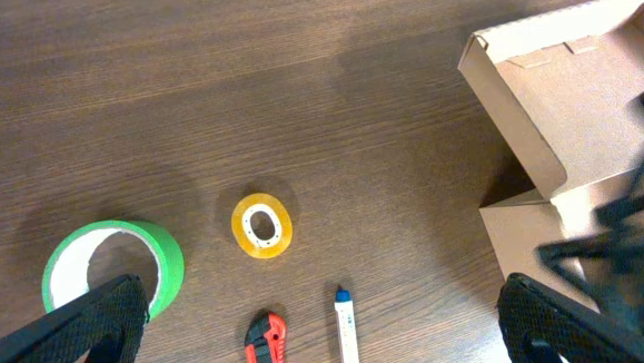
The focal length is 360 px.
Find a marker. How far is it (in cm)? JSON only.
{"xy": [344, 303], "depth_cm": 32.2}
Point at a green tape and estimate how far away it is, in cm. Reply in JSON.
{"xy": [65, 280], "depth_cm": 28.0}
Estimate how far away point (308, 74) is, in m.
0.37
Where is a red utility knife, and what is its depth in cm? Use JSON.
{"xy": [265, 340], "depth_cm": 31.3}
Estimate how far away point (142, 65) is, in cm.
35.2
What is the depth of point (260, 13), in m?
0.38
